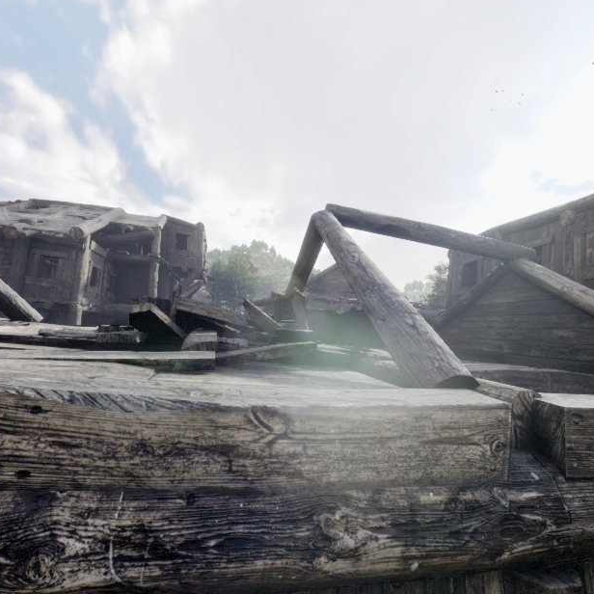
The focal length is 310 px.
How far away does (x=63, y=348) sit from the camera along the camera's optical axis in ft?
11.0

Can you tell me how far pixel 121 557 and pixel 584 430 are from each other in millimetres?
2497

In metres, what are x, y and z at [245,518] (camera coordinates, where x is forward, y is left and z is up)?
(1.33, 0.22, -0.96)

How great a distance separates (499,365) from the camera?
15.7 feet

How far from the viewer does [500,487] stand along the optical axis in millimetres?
1659

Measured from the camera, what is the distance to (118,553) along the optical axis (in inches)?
46.7

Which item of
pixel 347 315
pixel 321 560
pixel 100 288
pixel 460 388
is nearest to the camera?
pixel 321 560

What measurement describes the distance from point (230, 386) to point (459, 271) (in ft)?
41.1

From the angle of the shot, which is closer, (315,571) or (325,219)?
(315,571)

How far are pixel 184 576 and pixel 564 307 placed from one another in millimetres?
7493

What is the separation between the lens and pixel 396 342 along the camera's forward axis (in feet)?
9.05

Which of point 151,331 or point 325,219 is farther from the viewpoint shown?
point 325,219

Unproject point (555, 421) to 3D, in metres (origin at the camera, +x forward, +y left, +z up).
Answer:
(1.87, -1.57, -0.76)

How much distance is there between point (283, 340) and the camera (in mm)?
4468

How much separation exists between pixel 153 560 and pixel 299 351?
93.8 inches

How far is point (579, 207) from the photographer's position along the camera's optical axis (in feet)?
27.6

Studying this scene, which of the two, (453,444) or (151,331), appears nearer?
(453,444)

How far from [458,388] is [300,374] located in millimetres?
1397

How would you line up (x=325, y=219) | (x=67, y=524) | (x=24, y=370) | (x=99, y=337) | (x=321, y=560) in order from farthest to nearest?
(x=325, y=219), (x=99, y=337), (x=24, y=370), (x=321, y=560), (x=67, y=524)

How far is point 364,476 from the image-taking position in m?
1.51

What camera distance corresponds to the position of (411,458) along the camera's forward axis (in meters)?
1.58

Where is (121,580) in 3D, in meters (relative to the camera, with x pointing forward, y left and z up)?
(1.18, 0.68, -1.10)

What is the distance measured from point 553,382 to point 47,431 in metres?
5.85
